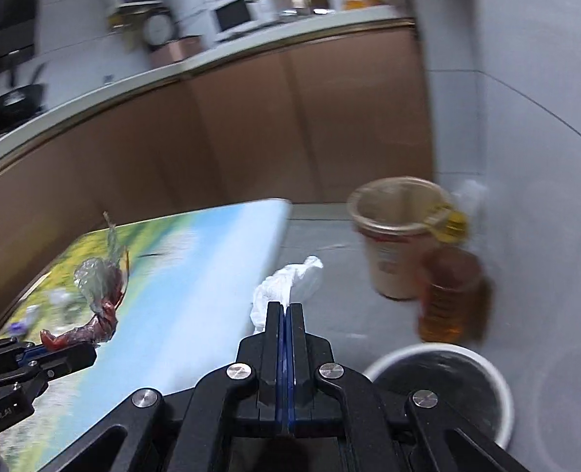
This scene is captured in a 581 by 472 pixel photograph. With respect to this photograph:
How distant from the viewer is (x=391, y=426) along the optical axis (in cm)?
6.4

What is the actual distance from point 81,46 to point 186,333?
5.360 feet

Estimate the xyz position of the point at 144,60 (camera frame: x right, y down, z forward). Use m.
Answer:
(-0.876, -1.059, 1.425)

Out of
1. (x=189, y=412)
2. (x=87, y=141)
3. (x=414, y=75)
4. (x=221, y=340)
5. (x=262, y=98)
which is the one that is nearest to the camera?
(x=189, y=412)

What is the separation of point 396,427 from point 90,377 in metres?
0.363

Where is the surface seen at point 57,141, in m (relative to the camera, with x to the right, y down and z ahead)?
(-0.664, -0.269, 0.635)

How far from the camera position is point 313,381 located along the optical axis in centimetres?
8.1

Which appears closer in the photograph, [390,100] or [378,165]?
[390,100]

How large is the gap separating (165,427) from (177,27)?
6.695 ft

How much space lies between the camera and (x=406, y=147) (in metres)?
0.964

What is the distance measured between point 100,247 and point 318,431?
659mm

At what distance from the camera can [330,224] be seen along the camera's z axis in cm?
125.9

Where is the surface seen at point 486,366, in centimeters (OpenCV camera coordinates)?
(29.9, 19.8, 35.5)

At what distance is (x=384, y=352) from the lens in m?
0.711

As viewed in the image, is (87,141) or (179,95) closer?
(87,141)

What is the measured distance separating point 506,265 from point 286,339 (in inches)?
22.92

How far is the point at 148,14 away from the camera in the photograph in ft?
4.032

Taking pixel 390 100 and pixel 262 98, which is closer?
pixel 390 100

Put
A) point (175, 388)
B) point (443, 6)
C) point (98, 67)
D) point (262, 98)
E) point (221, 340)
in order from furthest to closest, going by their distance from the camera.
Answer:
point (98, 67)
point (262, 98)
point (443, 6)
point (221, 340)
point (175, 388)

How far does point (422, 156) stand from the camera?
958 mm

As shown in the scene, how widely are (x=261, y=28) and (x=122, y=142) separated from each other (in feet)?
3.257

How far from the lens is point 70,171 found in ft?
2.271

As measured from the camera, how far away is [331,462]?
1.644 feet
